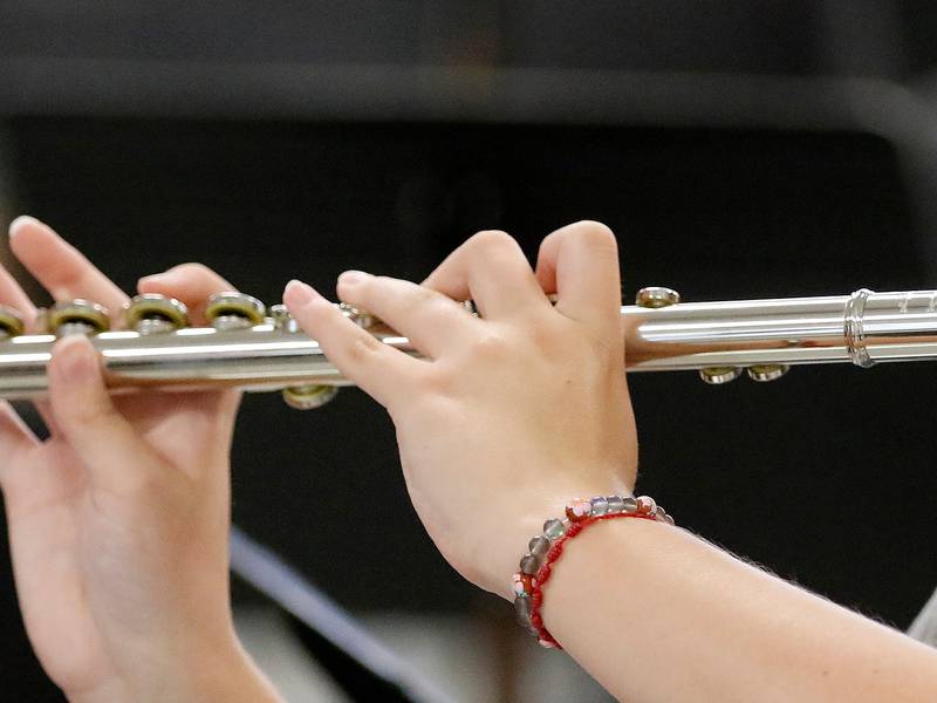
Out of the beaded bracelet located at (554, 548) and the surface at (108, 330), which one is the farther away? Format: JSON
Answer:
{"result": "surface at (108, 330)"}
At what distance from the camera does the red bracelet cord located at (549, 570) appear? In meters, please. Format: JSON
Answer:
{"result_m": 0.54}
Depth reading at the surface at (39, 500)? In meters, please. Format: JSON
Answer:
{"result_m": 0.76}
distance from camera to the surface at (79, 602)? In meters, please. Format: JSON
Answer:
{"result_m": 0.75}
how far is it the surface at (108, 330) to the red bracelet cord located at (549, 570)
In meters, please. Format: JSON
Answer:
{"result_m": 0.23}
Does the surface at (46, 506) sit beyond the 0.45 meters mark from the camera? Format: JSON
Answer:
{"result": true}
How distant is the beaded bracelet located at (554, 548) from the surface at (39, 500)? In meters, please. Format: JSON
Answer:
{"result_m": 0.29}
